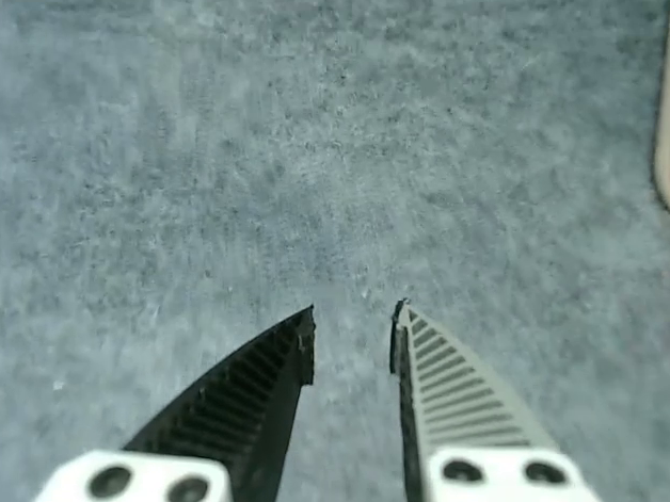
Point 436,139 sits 15 centimeters from the camera.
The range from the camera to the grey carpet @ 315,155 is 15 centimeters.
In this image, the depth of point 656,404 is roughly 14 centimeters.
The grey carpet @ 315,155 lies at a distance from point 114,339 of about 9 centimeters.
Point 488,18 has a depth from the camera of 14 centimeters.
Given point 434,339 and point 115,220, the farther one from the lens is point 115,220.
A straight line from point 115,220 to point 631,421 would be 17 centimeters long.
